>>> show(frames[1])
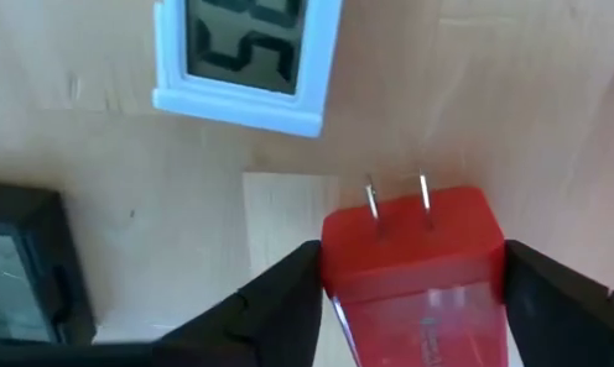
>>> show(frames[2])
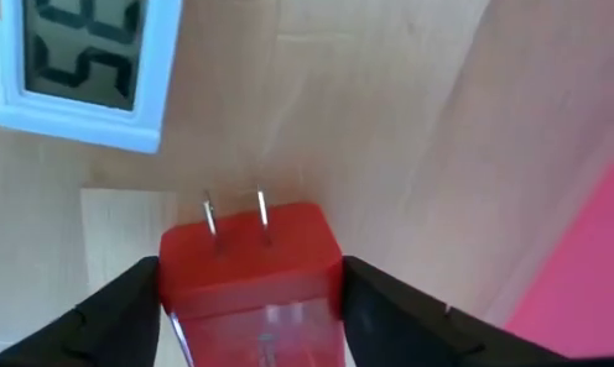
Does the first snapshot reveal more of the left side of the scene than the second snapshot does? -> yes
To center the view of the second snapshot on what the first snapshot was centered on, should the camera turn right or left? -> left
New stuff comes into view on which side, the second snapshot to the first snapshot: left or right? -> left
